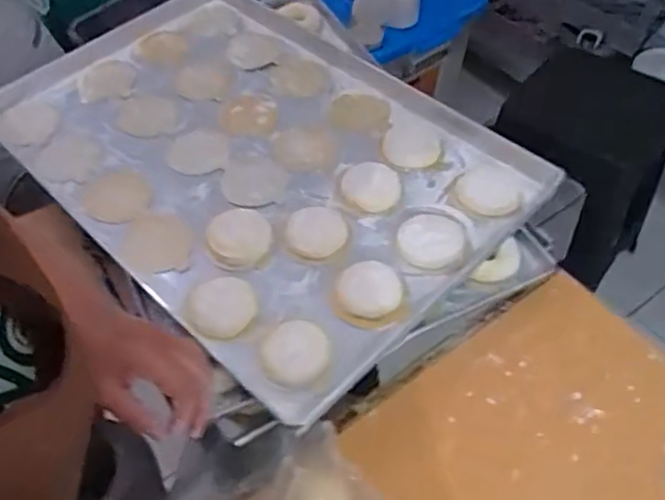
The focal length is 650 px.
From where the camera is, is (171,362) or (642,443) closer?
(171,362)

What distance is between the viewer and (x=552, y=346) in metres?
0.650

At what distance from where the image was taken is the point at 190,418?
18.36 inches

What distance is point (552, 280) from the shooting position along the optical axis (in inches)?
27.11

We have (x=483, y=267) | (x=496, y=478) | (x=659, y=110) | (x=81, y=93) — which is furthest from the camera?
(x=659, y=110)

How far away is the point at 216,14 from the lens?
928 mm

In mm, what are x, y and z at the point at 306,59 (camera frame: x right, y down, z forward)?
(-36, -258, 870)

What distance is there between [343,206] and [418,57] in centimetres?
97.1

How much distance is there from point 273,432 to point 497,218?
12.81 inches

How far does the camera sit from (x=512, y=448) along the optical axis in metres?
0.595

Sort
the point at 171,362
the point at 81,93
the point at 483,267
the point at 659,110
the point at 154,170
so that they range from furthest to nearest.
the point at 659,110 → the point at 81,93 → the point at 154,170 → the point at 483,267 → the point at 171,362

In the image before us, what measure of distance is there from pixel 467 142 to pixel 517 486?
0.380 m

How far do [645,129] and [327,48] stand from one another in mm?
864

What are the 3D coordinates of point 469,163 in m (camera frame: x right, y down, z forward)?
(0.155, -0.099, 0.747)

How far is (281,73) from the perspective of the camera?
2.786ft

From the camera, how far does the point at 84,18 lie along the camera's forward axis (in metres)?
1.611

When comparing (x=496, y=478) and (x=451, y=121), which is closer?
(x=496, y=478)

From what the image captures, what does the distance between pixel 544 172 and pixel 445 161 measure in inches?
4.21

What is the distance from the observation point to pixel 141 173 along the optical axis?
2.462 feet

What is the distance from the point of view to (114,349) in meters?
0.459

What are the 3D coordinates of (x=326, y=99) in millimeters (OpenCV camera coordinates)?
(-9, -193, 829)

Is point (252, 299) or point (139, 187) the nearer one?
point (252, 299)

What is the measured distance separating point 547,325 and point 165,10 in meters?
0.682
